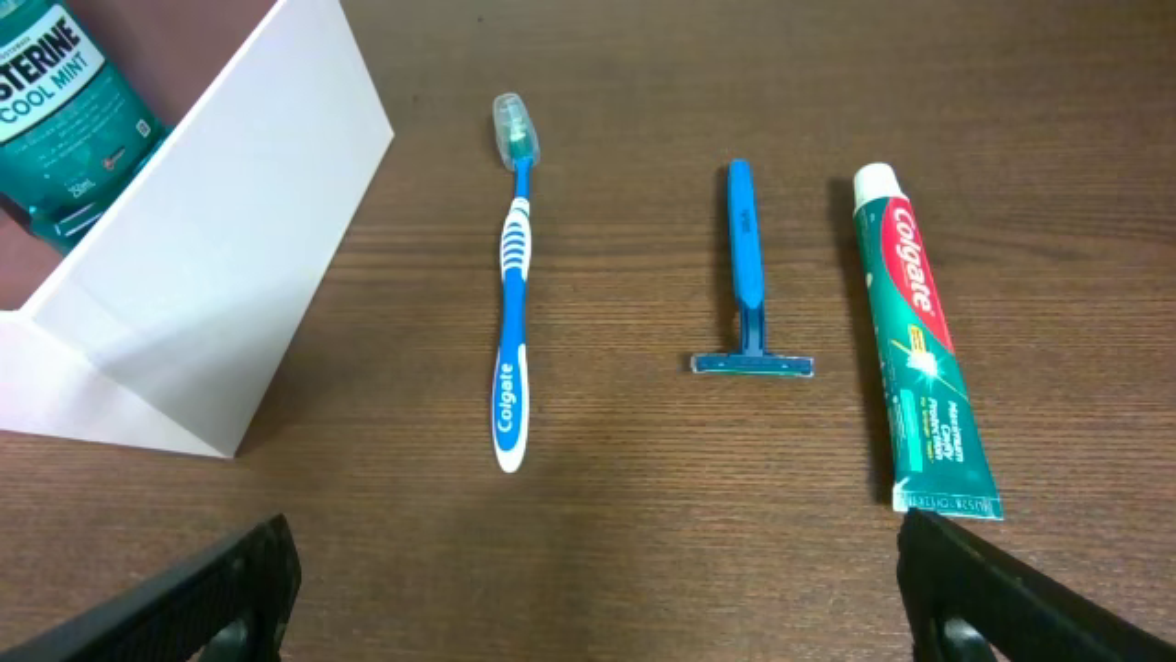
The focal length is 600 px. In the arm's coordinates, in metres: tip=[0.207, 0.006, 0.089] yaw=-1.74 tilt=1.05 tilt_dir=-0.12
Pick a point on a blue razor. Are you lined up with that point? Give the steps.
Blue razor: at (754, 361)
Going straight down, the gripper lands at: (611, 642)
Offset right in the picture ≈ 0.054 m
Offset up in the picture ≈ 0.090 m
Picture right, in the arm's axes = (cos(yaw), sin(yaw)) = (cos(-1.74), sin(-1.74)) = (-0.168, -0.986)
Picture up, in the arm's axes = (-sin(yaw), cos(yaw)) = (0.986, -0.168)
Move = offset right × picture right + offset up × picture up = 0.054 × (-0.168, -0.986) + 0.090 × (0.986, -0.168) = (0.080, -0.068) m
Target = tip + move = (0.207, 0.006) + (0.080, -0.068) = (0.287, -0.062) m
Length of the move = √(0.080² + (-0.068)²) = 0.105 m
Lined up (within 0.02 m)? 0.105 ≥ 0.02, so no
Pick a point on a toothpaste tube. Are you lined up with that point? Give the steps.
Toothpaste tube: at (945, 484)
Going straight down, the gripper lands at: (611, 642)
Offset right in the picture ≈ 0.105 m
Offset up in the picture ≈ 0.042 m
Picture right, in the arm's axes = (cos(yaw), sin(yaw)) = (cos(-1.74), sin(-1.74)) = (-0.168, -0.986)
Picture up, in the arm's axes = (-sin(yaw), cos(yaw)) = (0.986, -0.168)
Move = offset right × picture right + offset up × picture up = 0.105 × (-0.168, -0.986) + 0.042 × (0.986, -0.168) = (0.024, -0.111) m
Target = tip + move = (0.207, 0.006) + (0.024, -0.111) = (0.231, -0.105) m
Length of the move = √(0.024² + (-0.111)²) = 0.114 m
Lined up (within 0.02 m)? 0.114 ≥ 0.02, so no
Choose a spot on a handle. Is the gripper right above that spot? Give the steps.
Handle: at (741, 190)
Going straight down, the gripper lands at: (611, 642)
Offset right in the picture ≈ 0.060 m
Offset up in the picture ≈ 0.174 m
Picture right, in the arm's axes = (cos(yaw), sin(yaw)) = (cos(-1.74), sin(-1.74)) = (-0.168, -0.986)
Picture up, in the arm's axes = (-sin(yaw), cos(yaw)) = (0.986, -0.168)
Move = offset right × picture right + offset up × picture up = 0.060 × (-0.168, -0.986) + 0.174 × (0.986, -0.168) = (0.161, -0.088) m
Target = tip + move = (0.207, 0.006) + (0.161, -0.088) = (0.368, -0.082) m
Length of the move = √(0.161² + (-0.088)²) = 0.183 m
Lined up (within 0.02 m)? 0.183 ≥ 0.02, so no
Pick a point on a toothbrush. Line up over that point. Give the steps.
Toothbrush: at (517, 136)
Going straight down, the gripper lands at: (611, 642)
Offset right in the picture ≈ -0.042 m
Offset up in the picture ≈ 0.215 m
Picture right, in the arm's axes = (cos(yaw), sin(yaw)) = (cos(-1.74), sin(-1.74)) = (-0.168, -0.986)
Picture up, in the arm's axes = (-sin(yaw), cos(yaw)) = (0.986, -0.168)
Move = offset right × picture right + offset up × picture up = -0.042 × (-0.168, -0.986) + 0.215 × (0.986, -0.168) = (0.219, 0.005) m
Target = tip + move = (0.207, 0.006) + (0.219, 0.005) = (0.426, 0.011) m
Length of the move = √(0.219² + 0.005²) = 0.219 m
Lined up to begin with (within 0.02 m)? 0.219 ≥ 0.02, so no
